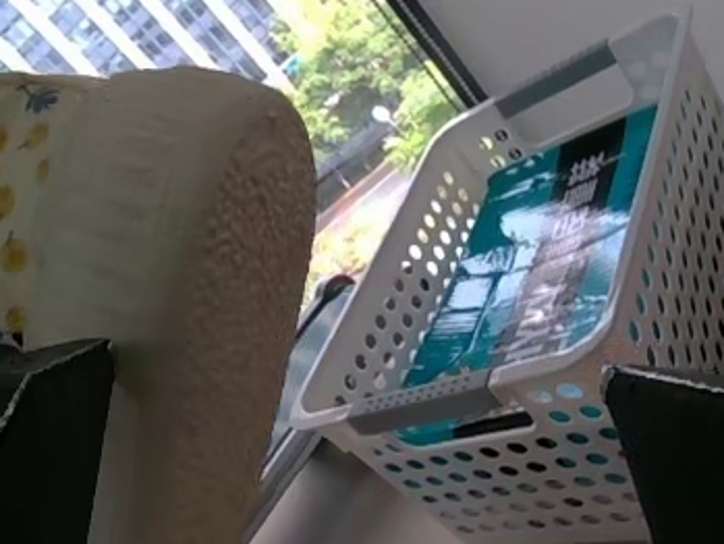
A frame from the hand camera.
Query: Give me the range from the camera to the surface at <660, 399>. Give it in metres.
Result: Roughly 0.092 metres.
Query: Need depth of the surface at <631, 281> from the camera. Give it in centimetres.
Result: I'd estimate 32.4 centimetres.
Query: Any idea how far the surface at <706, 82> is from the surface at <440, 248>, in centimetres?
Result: Roughly 17.3 centimetres.
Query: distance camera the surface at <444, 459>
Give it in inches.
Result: Somewhere near 15.2 inches.
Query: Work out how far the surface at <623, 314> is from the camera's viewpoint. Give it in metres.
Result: Its depth is about 0.312 metres.
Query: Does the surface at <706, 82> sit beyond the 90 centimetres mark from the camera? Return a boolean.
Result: false
